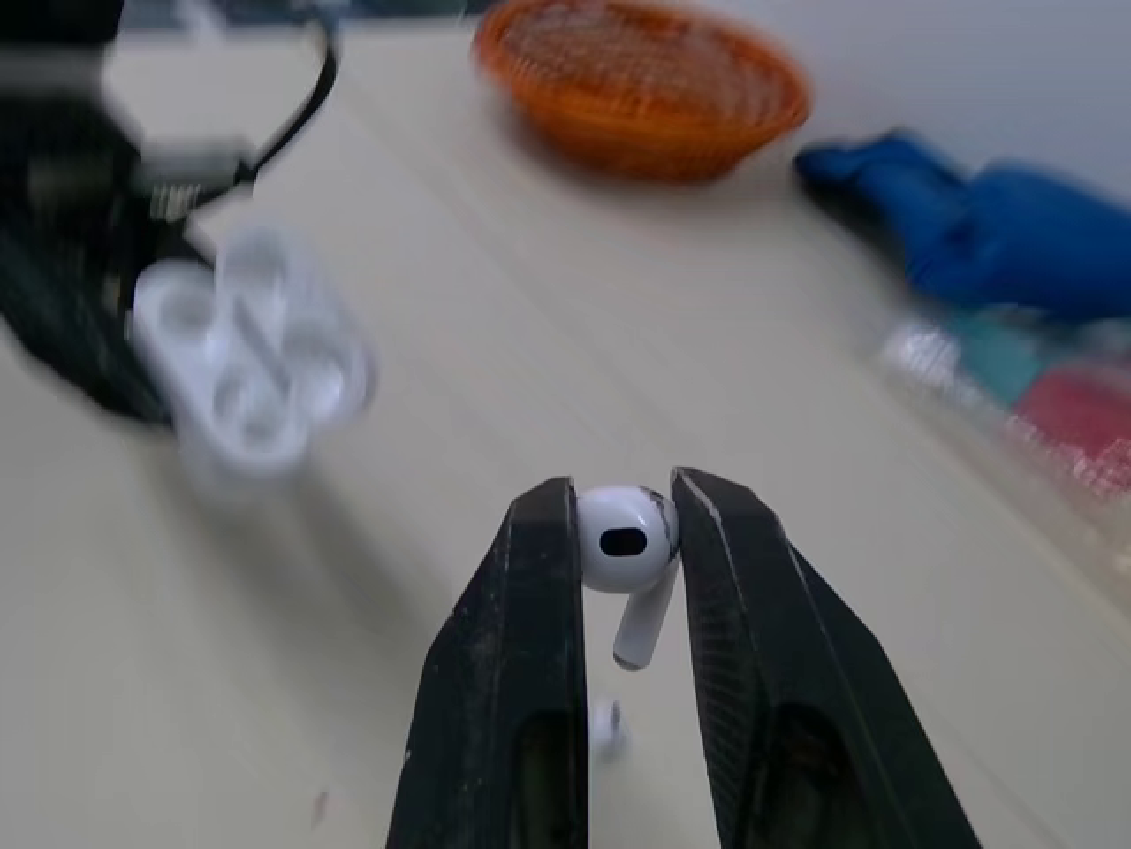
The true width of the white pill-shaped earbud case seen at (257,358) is 0.046 metres.
